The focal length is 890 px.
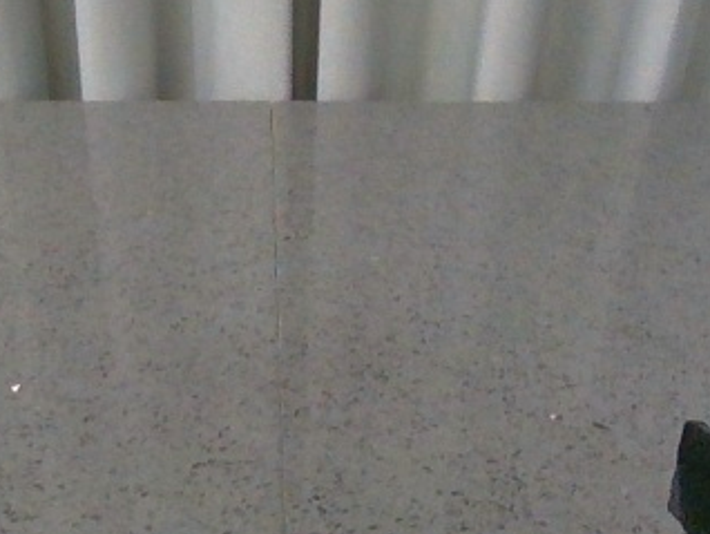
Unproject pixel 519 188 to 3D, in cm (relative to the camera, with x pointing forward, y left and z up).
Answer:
(56.7, -9.9, 4.8)

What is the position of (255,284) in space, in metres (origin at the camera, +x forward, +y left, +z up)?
(0.445, 0.050, -0.009)

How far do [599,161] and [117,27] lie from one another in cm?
35.5

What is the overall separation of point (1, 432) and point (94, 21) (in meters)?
0.401

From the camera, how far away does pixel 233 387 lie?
37.4 centimetres

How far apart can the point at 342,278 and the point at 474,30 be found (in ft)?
1.031

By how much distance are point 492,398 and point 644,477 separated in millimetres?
64

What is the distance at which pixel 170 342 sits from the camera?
39.7 cm

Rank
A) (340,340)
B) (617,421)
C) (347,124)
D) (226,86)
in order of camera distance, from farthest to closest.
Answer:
(226,86) > (347,124) > (340,340) > (617,421)

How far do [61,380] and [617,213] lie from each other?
33.8 cm

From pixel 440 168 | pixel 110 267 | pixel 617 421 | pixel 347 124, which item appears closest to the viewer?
pixel 617 421

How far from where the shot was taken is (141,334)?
1.313ft

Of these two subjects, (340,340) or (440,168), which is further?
(440,168)

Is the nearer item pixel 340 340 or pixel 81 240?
pixel 340 340

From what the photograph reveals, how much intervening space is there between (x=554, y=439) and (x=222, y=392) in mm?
134

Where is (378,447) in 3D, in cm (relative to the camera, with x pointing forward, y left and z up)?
(35.0, -0.8, -7.0)

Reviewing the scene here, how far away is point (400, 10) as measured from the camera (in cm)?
68.1

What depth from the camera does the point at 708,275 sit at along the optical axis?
48.9cm

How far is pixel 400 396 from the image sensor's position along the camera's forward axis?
37.9cm

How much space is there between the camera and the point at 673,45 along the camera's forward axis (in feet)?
2.323

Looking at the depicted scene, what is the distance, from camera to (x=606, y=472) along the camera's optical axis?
0.351 m

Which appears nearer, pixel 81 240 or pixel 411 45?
pixel 81 240

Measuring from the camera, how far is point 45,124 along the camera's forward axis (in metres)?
0.607
